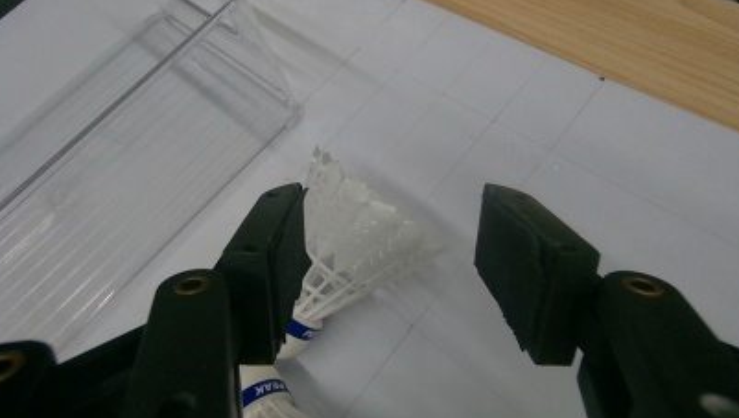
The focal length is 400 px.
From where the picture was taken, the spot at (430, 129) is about 201 mm away.
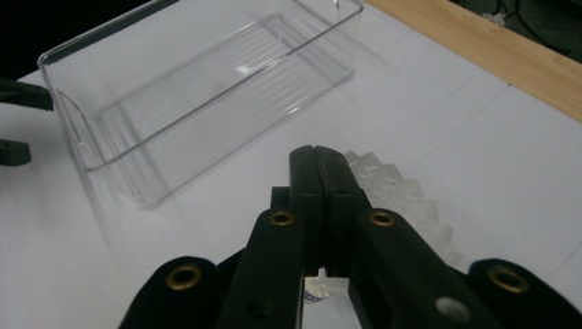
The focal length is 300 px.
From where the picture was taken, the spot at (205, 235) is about 249 mm away.
